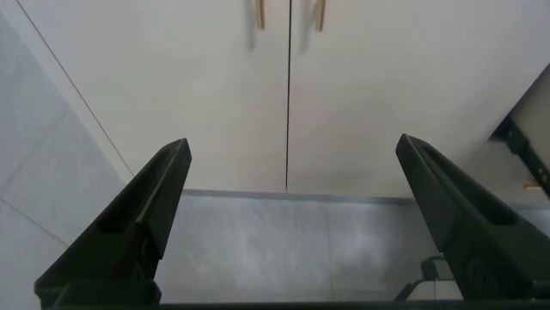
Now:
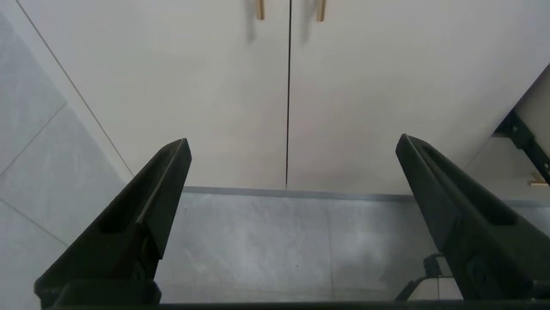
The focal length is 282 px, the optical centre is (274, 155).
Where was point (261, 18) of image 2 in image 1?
[262, 27]
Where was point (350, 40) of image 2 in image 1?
[348, 47]
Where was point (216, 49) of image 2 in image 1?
[217, 55]
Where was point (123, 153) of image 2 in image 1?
[125, 156]
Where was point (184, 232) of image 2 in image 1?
[185, 234]
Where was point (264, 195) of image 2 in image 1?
[264, 197]
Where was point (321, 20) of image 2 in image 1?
[320, 30]
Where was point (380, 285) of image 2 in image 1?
[378, 287]
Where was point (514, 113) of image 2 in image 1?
[509, 118]
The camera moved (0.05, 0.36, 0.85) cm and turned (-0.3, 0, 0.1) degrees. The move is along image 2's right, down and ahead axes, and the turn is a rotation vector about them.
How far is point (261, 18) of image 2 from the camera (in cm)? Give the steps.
In image 1: (262, 27)
Lens distortion: small
With the camera's turn undone = (262, 27) rotated by (0.3, 0, -0.1) degrees = (262, 25)
Disparity in y = 25 - 18 = 7 px, too small to triangulate
Depth ≈ 38.2 cm
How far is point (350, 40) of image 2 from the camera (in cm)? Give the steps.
In image 1: (348, 47)
Lens distortion: small
With the camera's turn undone = (348, 47) rotated by (0.3, 0, -0.1) degrees = (348, 45)
Disparity in y = 45 - 40 = 5 px, too small to triangulate
Depth ≈ 41.1 cm
